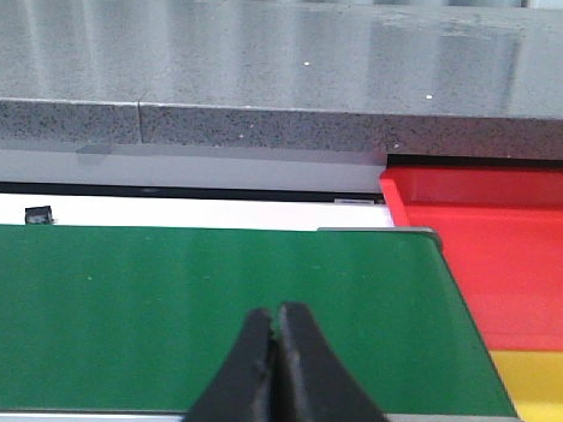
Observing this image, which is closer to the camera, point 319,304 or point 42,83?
point 319,304

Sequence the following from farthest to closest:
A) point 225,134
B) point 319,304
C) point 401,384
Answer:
point 225,134 > point 319,304 > point 401,384

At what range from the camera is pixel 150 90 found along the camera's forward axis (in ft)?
1.79

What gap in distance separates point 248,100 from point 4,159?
0.24 metres

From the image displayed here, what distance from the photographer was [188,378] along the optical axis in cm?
26.4

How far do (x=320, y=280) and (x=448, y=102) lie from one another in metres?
0.28

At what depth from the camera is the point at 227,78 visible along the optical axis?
0.59m

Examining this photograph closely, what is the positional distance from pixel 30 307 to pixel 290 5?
0.81m

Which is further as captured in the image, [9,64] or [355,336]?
[9,64]

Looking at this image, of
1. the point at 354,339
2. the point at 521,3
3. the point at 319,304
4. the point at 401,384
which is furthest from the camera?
the point at 521,3

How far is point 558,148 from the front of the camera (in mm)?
519

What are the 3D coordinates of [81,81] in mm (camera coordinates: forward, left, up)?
(565, 193, 125)

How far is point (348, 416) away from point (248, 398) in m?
0.01

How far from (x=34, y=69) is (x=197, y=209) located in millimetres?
229

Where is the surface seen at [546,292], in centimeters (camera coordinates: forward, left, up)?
(43.9, -19.3, -5.9)

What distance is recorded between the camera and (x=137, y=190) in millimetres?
572

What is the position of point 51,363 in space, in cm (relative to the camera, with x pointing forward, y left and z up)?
(26.9, 10.4, -6.9)

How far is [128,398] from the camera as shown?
25.3 cm

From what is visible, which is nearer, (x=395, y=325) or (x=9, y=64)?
(x=395, y=325)

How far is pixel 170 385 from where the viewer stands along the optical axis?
260 millimetres

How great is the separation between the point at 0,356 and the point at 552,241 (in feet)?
1.41

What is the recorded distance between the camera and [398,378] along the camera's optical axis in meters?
0.27

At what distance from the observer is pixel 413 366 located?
0.27m
